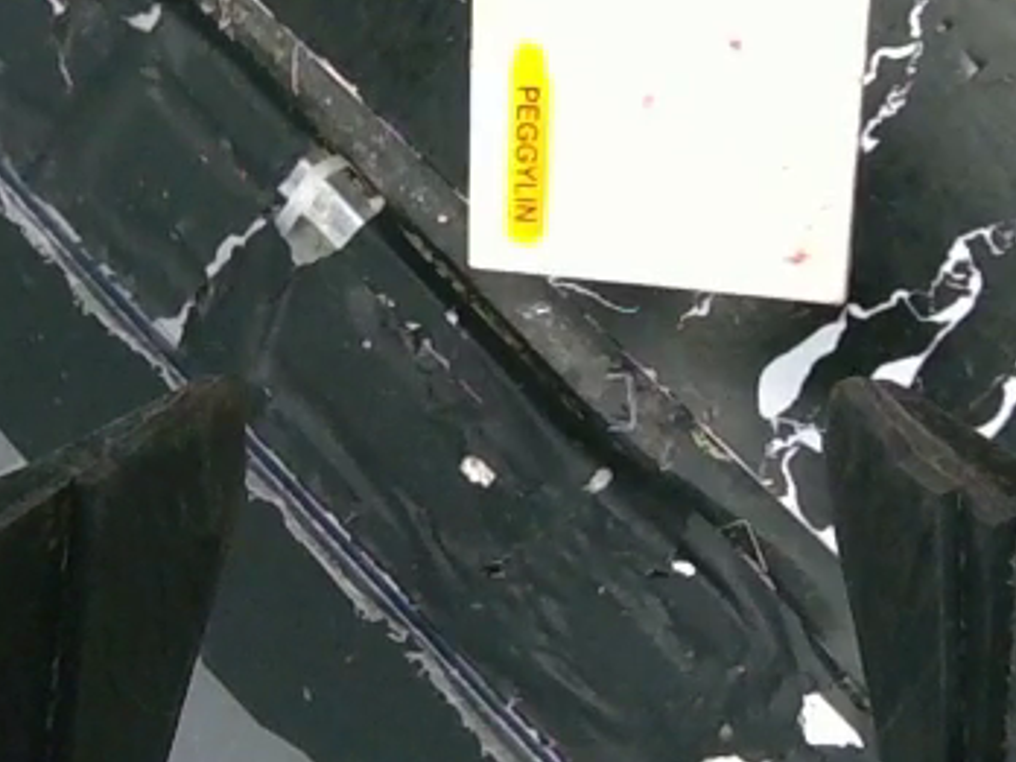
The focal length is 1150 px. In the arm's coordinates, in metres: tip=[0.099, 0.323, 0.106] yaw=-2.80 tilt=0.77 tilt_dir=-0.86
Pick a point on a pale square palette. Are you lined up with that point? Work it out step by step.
Pale square palette: at (670, 33)
Going straight down, the gripper lands at: (679, 292)
Error right in the picture ≈ -0.002 m
Error up in the picture ≈ 0.050 m
Picture right, in the arm's axes = (cos(yaw), sin(yaw)) = (cos(-2.80), sin(-2.80)) = (-0.942, -0.335)
Picture up, in the arm's axes = (-sin(yaw), cos(yaw)) = (0.335, -0.942)
Move = error right × picture right + error up × picture up = -0.002 × (-0.942, -0.335) + 0.050 × (0.335, -0.942) = (0.019, -0.046) m
Target = tip + move = (0.099, 0.323) + (0.019, -0.046) = (0.118, 0.277) m
Length of the move = √(0.019² + (-0.046)²) = 0.050 m
Lined up (within 0.02 m)? 0.050 ≥ 0.02, so no
